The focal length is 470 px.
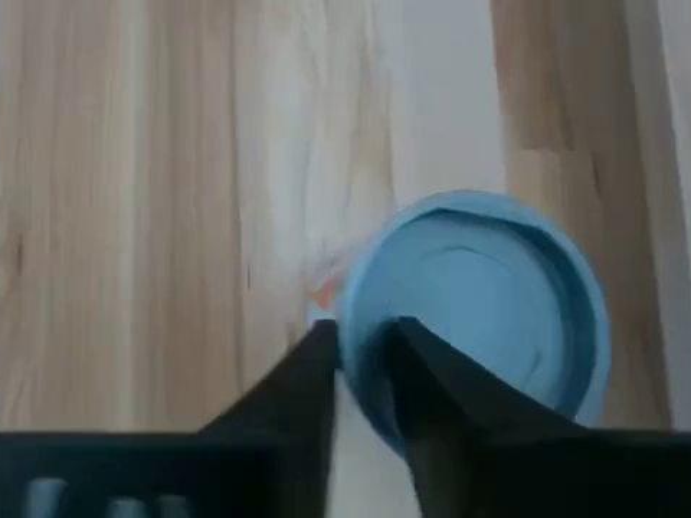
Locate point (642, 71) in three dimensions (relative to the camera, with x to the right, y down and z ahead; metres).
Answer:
(0.093, -0.059, 0.152)

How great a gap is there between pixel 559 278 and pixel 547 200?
0.070 meters

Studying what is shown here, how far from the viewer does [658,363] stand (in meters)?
0.172

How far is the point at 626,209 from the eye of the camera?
17.7 centimetres

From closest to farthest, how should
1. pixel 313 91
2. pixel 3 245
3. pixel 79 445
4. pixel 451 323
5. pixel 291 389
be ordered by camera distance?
pixel 79 445
pixel 291 389
pixel 451 323
pixel 3 245
pixel 313 91

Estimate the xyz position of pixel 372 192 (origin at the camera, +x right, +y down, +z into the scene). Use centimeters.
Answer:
(0.9, -2.3, 16.4)

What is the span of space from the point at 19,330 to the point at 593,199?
203 millimetres

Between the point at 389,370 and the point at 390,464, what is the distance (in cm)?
7.1

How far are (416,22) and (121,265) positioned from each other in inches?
5.39

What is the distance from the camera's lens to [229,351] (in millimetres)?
146

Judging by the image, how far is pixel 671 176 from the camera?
0.144 m

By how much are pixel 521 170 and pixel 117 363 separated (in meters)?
0.155

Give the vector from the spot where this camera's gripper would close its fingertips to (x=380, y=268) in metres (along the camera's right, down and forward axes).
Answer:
(0.005, -0.017, 0.000)

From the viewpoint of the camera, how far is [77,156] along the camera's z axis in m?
0.142

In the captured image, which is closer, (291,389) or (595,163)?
(291,389)

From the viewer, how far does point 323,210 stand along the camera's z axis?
0.159 m

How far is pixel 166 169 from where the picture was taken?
0.149 m

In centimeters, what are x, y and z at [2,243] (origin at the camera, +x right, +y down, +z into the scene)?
(-10.3, -0.5, 13.4)

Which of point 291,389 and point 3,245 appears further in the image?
point 3,245

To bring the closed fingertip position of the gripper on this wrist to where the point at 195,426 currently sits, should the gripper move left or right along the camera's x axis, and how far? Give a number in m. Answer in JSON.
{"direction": "left", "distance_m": 0.050}

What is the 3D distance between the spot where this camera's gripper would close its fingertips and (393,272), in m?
0.018

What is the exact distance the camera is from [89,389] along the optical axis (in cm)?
13.4

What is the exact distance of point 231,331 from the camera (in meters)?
0.147

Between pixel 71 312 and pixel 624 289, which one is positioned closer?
pixel 71 312

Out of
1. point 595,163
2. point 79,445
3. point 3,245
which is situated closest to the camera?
point 79,445

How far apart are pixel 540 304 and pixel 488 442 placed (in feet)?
0.226

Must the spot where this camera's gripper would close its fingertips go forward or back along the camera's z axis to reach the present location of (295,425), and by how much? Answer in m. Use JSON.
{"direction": "back", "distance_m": 0.051}
